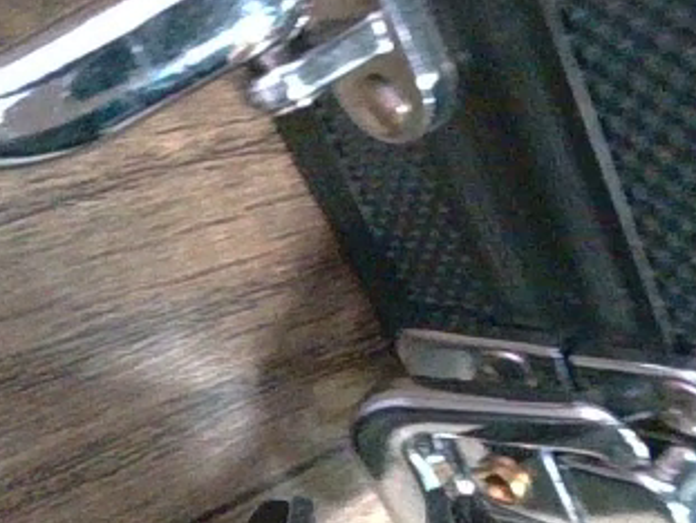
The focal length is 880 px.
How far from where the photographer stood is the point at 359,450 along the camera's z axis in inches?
4.13

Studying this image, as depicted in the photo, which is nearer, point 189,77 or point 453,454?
point 189,77

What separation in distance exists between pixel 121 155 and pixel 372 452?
4.4 cm

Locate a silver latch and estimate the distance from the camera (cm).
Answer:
[582, 459], 8.6 cm

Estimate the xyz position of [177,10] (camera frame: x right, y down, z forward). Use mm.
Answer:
(-13, -19, 65)

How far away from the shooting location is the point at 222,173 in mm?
94

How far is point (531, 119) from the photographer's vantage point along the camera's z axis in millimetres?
73

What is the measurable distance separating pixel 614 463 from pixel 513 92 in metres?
0.037

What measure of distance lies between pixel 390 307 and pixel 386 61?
0.124 ft

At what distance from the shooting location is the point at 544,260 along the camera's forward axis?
0.273ft

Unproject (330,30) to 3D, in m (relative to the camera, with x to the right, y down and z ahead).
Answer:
(-0.001, -0.019, 0.073)

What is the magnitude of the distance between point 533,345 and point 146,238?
1.60 inches

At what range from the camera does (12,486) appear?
8.1 centimetres

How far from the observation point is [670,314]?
7.8 cm

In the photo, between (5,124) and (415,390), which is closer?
(5,124)

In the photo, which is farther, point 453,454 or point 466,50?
point 453,454

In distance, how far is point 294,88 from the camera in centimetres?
7.1

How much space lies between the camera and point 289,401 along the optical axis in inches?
3.98
